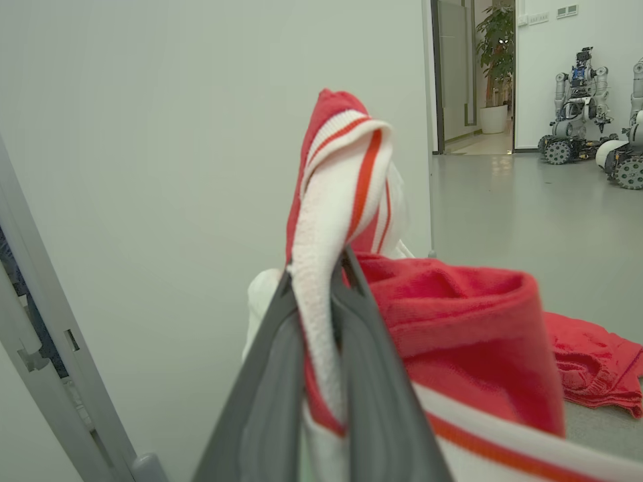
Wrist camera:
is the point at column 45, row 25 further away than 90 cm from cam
no
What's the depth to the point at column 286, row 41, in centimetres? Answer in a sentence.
From the viewpoint of this photo, the point at column 286, row 41 is 57.8 cm away.
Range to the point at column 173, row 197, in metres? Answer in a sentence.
The point at column 173, row 197 has a depth from the camera of 0.492 m.
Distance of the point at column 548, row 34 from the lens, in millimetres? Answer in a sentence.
The point at column 548, row 34 sits 3286 mm from the camera.
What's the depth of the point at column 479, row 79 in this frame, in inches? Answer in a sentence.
The distance from the camera to the point at column 479, row 79 is 176.1 in.
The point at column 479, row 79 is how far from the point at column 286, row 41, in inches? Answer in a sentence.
The distance separating the point at column 286, row 41 and the point at column 479, row 79 is roughly 191.8 in.
